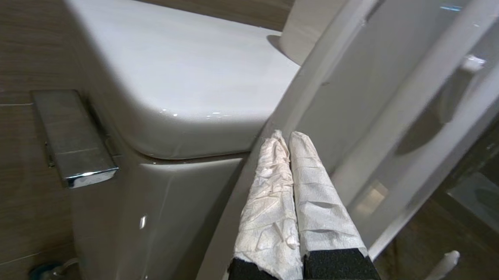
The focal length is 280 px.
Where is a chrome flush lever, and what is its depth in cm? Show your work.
Pixel: (73, 137)
Edges: (47, 147), (95, 123)
Span in the image = sqrt((95 - 47)^2 + (147 - 123)^2) = 54 px
Real span: about 2.9 cm
Distance = focal length * real span / span in the image = 280 * 2.9 / 54 = 15.0 cm
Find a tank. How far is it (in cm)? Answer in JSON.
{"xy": [177, 85], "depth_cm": 15.3}
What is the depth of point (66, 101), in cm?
17.6
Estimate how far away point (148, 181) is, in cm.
15.0
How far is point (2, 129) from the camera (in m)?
0.32
